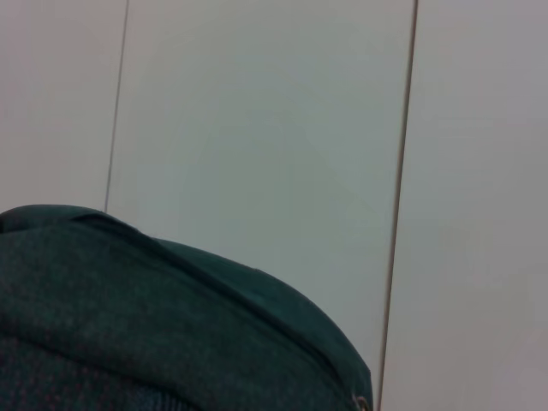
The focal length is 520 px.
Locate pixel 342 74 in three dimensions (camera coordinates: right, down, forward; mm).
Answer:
(55, -115, 450)

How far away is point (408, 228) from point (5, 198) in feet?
1.849

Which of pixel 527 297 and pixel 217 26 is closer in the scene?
pixel 527 297

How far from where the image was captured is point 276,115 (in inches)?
18.99

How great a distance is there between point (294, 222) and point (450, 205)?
0.137 m

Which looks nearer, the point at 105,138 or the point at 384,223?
the point at 384,223

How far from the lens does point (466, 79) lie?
0.397 metres

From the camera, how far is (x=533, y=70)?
375 mm

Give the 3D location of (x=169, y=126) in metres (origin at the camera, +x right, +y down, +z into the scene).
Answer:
(-0.118, -0.086, 0.557)

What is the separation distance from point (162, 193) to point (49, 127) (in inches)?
8.74

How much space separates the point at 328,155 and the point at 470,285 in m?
0.157

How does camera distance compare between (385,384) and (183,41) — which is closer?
(385,384)

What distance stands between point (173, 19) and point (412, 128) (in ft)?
0.982

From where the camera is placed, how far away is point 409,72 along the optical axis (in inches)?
16.52

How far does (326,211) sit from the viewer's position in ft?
1.472

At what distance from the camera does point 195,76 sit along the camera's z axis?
1.774ft

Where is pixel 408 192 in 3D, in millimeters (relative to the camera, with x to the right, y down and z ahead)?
(102, -12, 413)

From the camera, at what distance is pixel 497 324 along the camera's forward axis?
375mm

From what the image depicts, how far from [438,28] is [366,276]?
205 millimetres

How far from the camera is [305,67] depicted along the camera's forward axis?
47.0 cm

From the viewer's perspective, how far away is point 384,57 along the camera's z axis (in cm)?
43.1
